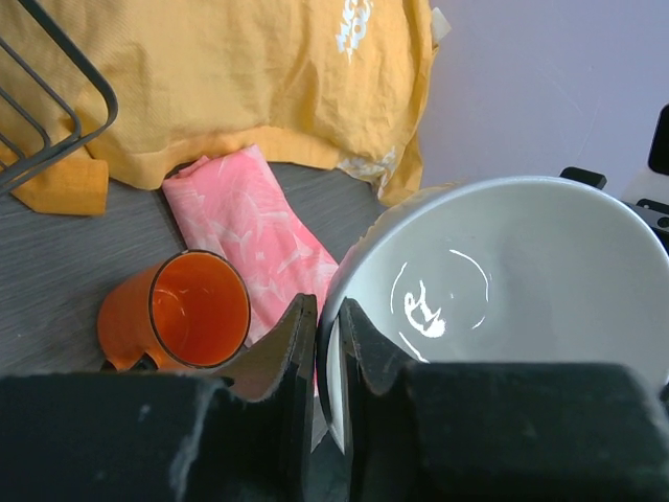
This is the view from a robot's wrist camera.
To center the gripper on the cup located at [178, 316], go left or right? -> left
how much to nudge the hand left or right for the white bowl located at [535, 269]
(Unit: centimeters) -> 8.9 cm to the right
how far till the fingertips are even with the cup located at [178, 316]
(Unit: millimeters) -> around 108 mm
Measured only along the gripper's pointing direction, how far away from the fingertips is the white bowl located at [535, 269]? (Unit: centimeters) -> around 2.4 cm
